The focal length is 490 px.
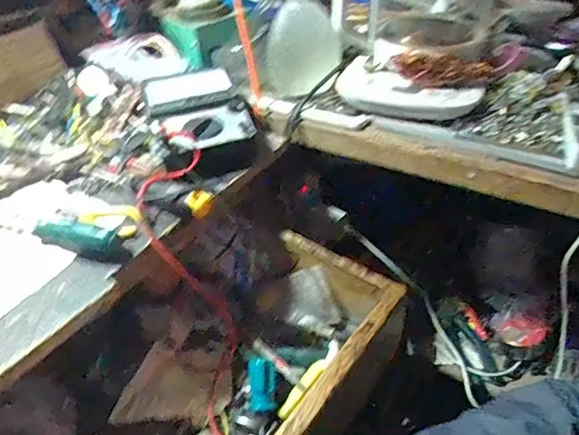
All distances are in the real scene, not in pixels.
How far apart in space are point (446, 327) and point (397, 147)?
1.256ft

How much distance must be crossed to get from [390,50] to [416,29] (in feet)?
0.32

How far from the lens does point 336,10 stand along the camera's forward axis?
0.58m

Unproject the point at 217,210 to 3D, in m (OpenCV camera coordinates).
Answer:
(-0.088, -0.008, 0.602)

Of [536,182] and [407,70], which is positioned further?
[407,70]

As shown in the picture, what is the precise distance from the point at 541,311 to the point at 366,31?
48.6 centimetres

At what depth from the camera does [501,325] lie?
0.74m

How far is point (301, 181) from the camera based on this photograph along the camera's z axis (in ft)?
2.24

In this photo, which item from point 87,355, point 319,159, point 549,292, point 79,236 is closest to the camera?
point 79,236

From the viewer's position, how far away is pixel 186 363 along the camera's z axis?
0.55 meters

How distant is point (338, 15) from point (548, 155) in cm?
28.4

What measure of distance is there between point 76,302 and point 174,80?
12.57 inches

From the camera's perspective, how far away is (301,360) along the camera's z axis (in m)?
0.55

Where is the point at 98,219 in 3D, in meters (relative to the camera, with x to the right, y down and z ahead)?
(-0.194, 0.002, 0.497)

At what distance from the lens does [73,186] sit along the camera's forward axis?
547 millimetres

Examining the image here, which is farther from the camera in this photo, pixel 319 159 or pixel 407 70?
pixel 319 159

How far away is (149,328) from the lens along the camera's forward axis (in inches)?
21.81

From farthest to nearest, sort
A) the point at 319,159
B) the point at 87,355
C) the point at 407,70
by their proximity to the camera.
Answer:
the point at 319,159, the point at 407,70, the point at 87,355

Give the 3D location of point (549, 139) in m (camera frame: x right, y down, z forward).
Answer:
(0.269, -0.081, 0.507)

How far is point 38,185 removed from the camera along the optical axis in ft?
1.78

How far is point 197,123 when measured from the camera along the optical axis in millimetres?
558

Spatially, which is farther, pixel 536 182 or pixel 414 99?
pixel 414 99

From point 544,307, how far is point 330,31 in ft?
1.67
